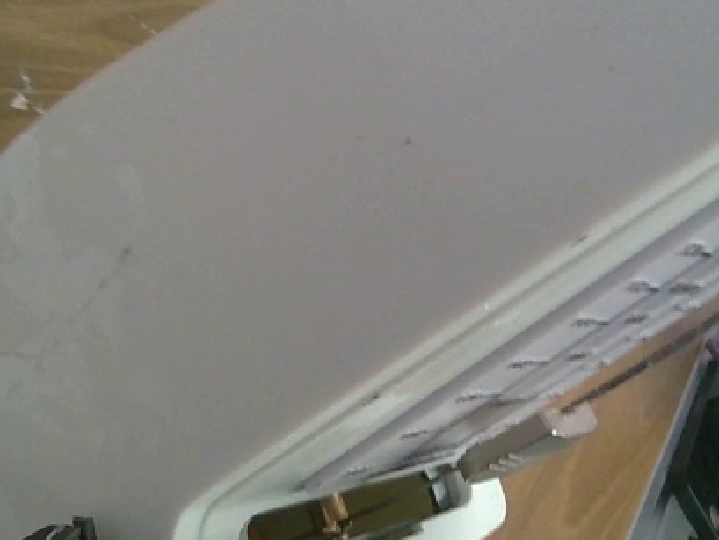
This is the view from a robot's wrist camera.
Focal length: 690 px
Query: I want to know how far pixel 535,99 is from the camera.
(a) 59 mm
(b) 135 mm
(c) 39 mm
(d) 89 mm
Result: d
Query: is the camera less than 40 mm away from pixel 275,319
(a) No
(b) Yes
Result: a
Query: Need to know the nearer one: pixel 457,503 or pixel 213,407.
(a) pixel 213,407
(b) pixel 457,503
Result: a
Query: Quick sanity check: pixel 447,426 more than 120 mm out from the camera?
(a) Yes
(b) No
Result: b
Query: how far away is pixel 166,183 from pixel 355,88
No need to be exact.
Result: 34 mm.
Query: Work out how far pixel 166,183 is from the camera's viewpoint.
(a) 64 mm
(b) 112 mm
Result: b
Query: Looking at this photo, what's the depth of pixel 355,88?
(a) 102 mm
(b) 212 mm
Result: a
